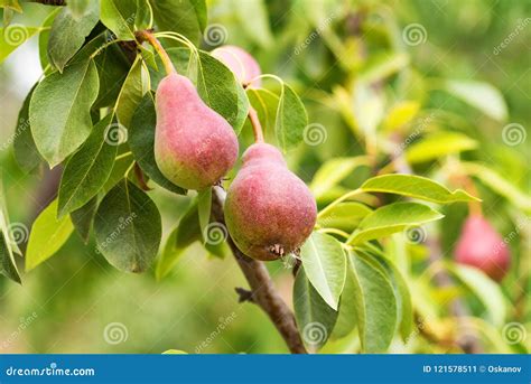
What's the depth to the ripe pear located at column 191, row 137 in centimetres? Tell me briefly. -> The depth is 89.6 centimetres.
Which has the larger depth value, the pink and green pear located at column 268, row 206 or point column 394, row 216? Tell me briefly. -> I'd go with point column 394, row 216.
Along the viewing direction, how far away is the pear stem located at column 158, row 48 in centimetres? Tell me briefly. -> It's about 94.0 centimetres away.
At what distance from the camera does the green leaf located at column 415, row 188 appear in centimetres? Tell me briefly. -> The depth is 104.7 centimetres.
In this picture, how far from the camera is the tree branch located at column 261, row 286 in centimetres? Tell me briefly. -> The tree branch located at column 261, row 286 sits about 105.0 centimetres away.
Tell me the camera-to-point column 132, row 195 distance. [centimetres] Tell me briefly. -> Roughly 100.9 centimetres.
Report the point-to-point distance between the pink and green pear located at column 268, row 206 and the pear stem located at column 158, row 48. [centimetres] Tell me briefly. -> It's about 13.8 centimetres.
